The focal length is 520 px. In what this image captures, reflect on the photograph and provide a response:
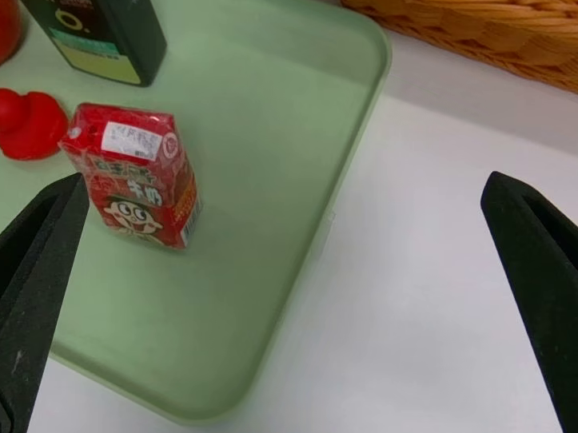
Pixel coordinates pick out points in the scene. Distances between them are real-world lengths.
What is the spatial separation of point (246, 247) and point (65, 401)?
13.2 centimetres

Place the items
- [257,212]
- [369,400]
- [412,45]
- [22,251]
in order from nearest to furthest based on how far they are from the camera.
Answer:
1. [22,251]
2. [369,400]
3. [257,212]
4. [412,45]

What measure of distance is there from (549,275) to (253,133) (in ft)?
0.800

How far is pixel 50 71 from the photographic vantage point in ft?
1.107

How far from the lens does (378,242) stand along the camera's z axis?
304 mm

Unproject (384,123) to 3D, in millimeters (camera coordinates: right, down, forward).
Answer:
(58, -57, 326)

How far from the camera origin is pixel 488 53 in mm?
326

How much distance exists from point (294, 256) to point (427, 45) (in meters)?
0.164

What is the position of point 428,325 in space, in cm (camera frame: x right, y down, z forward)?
(7.5, 5.9, 28.9)

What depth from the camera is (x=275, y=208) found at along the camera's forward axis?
1.009 ft

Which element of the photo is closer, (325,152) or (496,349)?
(496,349)

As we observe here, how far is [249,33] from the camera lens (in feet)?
1.129

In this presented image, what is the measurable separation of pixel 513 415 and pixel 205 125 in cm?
23.6

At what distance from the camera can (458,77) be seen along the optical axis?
1.101 ft

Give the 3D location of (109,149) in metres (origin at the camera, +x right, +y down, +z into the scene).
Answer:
(-0.078, -0.029, 0.220)

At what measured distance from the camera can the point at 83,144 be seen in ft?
0.727

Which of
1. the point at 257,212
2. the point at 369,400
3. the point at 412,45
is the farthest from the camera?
the point at 412,45

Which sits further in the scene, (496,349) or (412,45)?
(412,45)

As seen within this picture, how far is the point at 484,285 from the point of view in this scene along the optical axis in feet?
0.971

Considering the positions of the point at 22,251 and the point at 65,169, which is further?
the point at 65,169

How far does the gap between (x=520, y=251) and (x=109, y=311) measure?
9.45 inches

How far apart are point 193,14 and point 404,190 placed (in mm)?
185

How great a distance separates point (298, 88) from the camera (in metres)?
0.331
